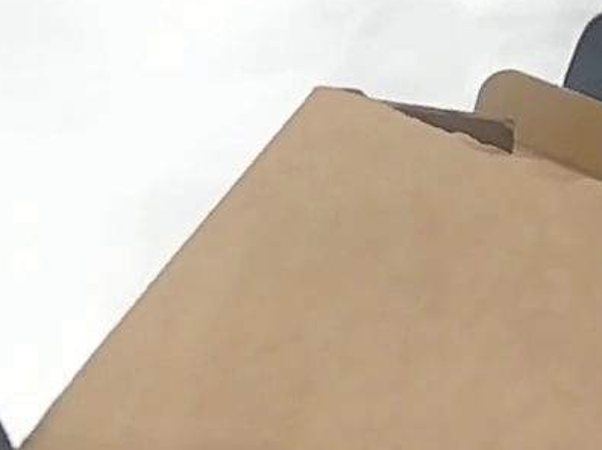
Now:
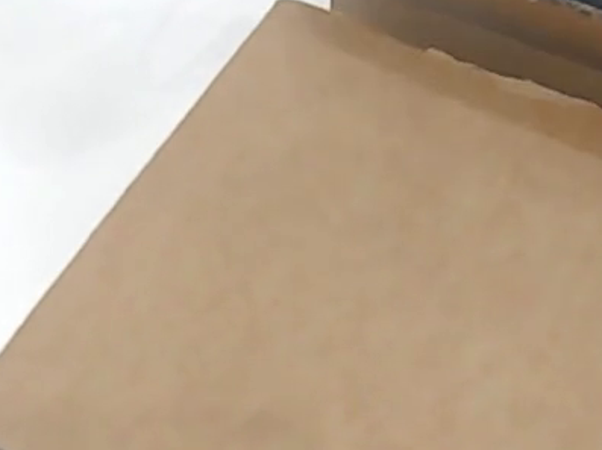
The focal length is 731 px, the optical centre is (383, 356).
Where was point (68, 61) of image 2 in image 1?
[131, 98]
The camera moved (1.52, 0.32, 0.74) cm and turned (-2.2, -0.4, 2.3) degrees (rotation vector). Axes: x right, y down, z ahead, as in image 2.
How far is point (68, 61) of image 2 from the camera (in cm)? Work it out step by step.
Match in image 1: (131, 98)
Lens distortion: too large to triangulate
Depth ~ 23.1 cm
